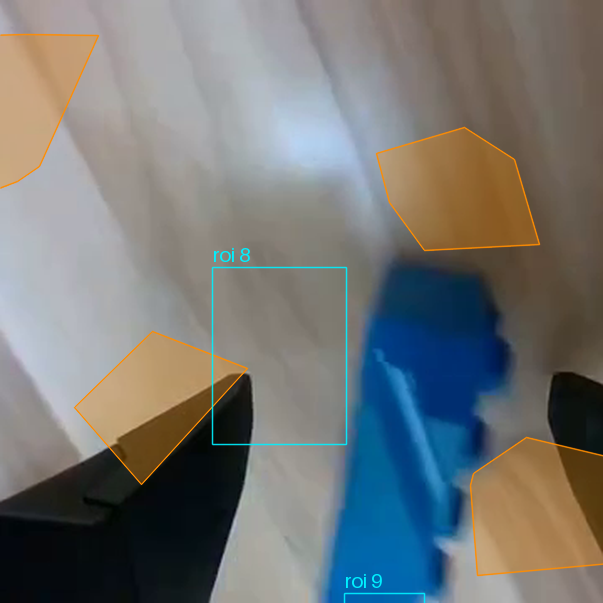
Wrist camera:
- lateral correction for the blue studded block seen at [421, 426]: Right by 0.003 m.
